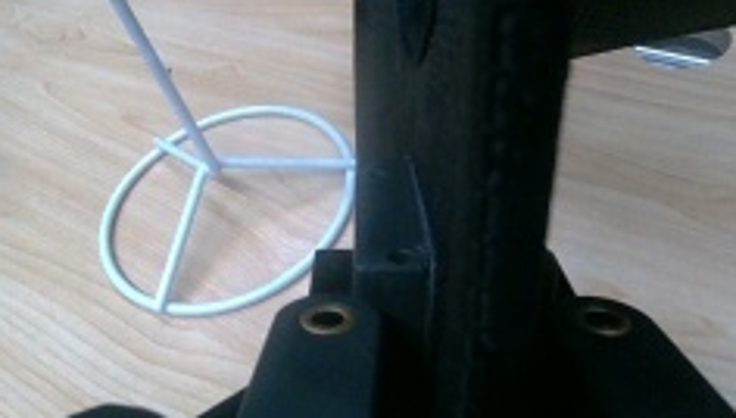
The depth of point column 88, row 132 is 41.6 centimetres.
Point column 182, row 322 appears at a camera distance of 30.7 centimetres.
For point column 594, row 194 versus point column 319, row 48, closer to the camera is point column 594, row 194.
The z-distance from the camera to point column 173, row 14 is 48.8 centimetres.
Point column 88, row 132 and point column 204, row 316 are 17.6 centimetres apart.
